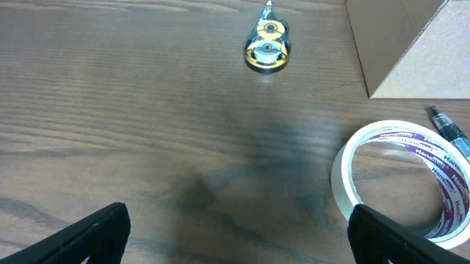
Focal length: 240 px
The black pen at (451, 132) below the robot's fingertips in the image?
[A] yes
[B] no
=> [B]
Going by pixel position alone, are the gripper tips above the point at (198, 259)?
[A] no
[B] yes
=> [B]
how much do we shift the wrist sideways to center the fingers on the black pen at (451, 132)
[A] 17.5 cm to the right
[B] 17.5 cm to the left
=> [A]
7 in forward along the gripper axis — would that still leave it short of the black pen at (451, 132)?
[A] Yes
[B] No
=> [B]
